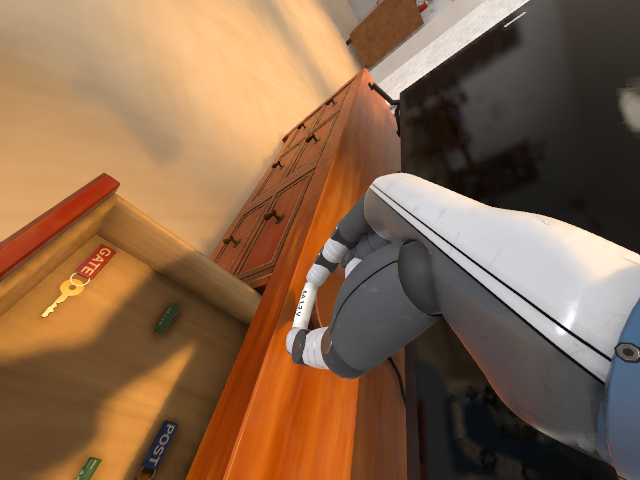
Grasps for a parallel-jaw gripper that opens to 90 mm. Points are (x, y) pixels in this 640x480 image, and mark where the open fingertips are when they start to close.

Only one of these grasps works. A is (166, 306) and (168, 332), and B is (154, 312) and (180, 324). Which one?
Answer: B

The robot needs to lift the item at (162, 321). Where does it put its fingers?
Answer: [[155, 313], [178, 325]]

